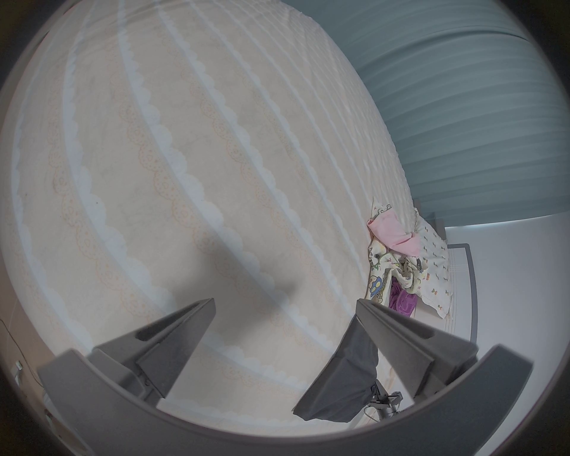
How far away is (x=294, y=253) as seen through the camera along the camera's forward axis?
18.2cm

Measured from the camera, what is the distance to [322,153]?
24.3cm

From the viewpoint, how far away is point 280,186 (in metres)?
0.179

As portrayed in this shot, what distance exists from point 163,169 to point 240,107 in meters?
0.119

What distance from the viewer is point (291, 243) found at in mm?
182

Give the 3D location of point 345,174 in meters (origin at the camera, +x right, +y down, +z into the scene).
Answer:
(0.123, -0.108, 0.285)

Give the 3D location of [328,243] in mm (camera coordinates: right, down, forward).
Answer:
(66, 23, 225)

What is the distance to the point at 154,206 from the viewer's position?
9.9 cm

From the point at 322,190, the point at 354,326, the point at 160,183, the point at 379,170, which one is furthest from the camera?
the point at 379,170

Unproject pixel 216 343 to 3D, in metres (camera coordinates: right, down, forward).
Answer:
(-0.062, 0.106, 0.115)

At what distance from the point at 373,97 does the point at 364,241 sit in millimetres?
1393

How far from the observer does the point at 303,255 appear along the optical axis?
191 mm

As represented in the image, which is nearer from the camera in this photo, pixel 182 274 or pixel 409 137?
pixel 182 274

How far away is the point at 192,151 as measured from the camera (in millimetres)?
120

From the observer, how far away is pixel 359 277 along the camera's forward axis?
0.918ft

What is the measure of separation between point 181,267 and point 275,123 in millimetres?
202

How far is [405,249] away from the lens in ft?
0.960

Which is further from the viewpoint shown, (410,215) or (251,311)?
(410,215)

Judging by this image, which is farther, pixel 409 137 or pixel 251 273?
pixel 409 137

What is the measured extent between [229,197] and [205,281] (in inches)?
3.11

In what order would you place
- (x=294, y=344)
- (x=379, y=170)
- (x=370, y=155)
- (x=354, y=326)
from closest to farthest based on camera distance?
(x=294, y=344) < (x=354, y=326) < (x=370, y=155) < (x=379, y=170)

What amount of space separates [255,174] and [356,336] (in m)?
0.320

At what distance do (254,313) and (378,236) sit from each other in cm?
30.1
